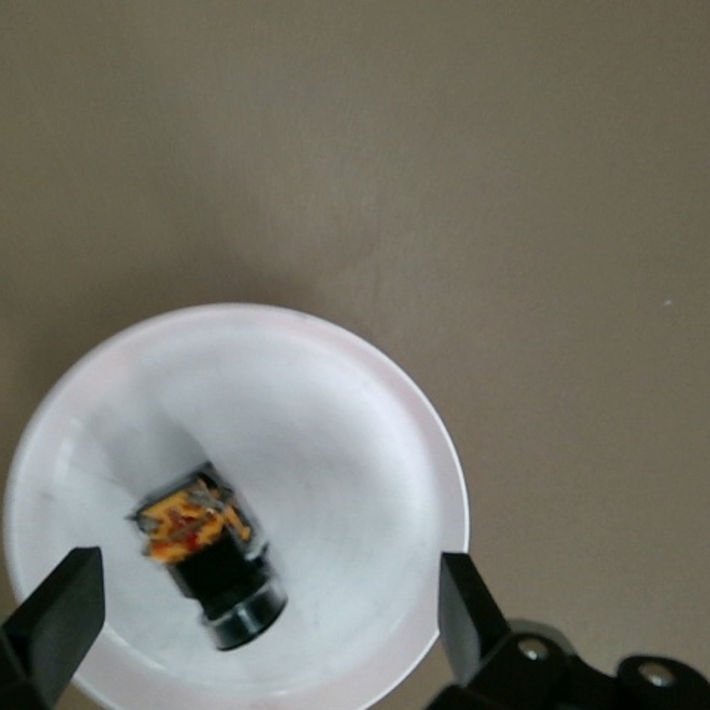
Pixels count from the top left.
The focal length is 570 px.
1. Can you estimate how wide the switch actually is? Give it in millimeters. Digits only.
37
2. Determine the distance from the switch at (206, 555) to the pink plate at (326, 372). Give it in millimeters. Digits only.
84
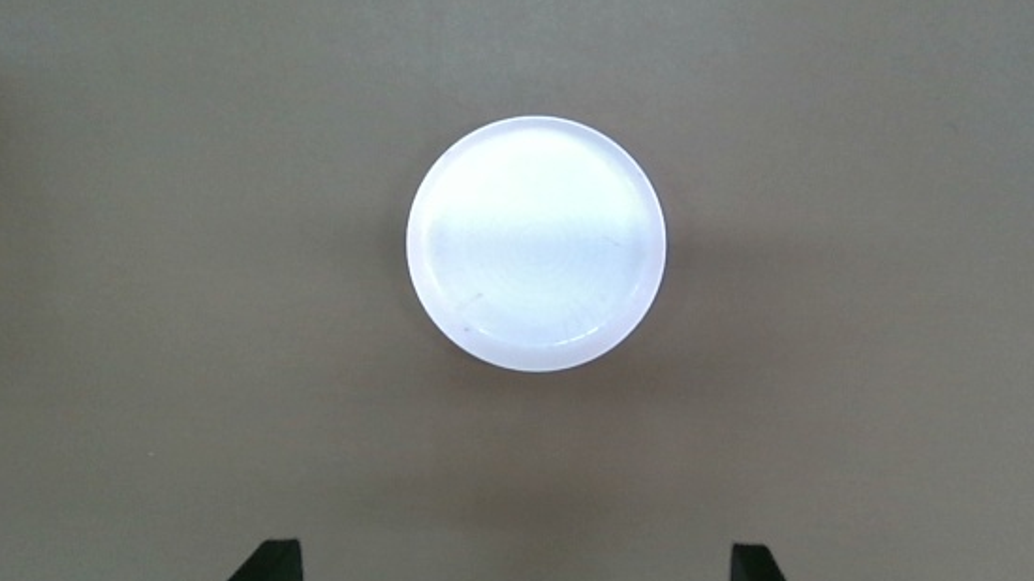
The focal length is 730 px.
3. Can you estimate how wide the round white plate actually is? Give it in millimeters. Digits only.
184
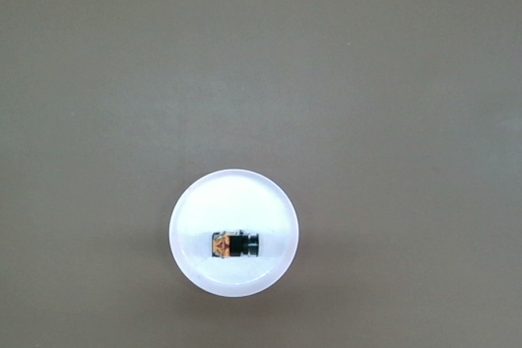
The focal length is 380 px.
4. Can you estimate how wide the plate actually is? Give it in millimeters. Digits only.
185
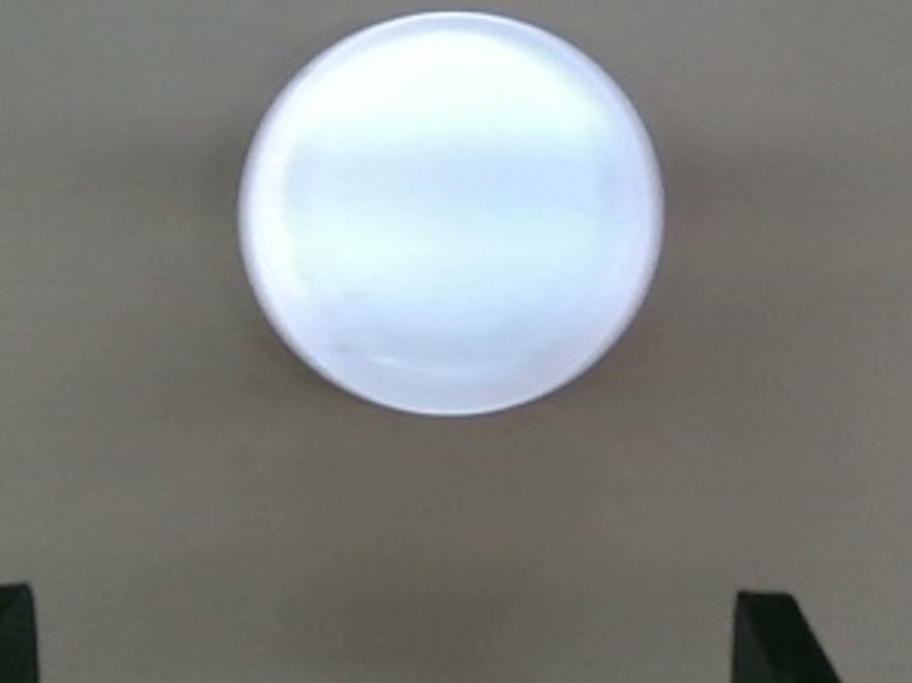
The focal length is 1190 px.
5. Can you estimate how wide the pink plate actually is? Give it in millimeters. Digits only.
188
